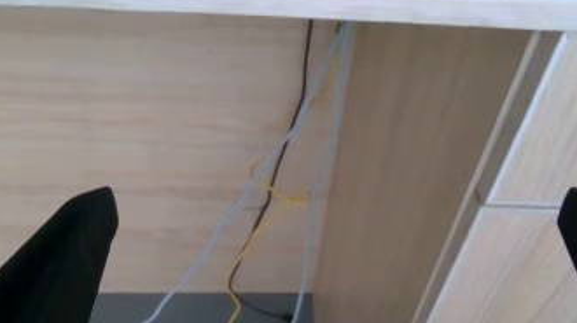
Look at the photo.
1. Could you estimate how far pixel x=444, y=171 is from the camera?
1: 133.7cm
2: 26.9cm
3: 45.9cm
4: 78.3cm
3
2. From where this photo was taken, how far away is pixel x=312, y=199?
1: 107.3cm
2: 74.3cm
1
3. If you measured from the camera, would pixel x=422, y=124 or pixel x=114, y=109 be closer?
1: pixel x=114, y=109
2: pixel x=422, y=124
2
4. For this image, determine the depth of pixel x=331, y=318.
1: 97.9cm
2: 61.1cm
1
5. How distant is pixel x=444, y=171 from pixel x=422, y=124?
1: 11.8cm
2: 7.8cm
2
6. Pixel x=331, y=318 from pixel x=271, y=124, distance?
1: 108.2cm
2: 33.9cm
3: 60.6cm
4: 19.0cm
2
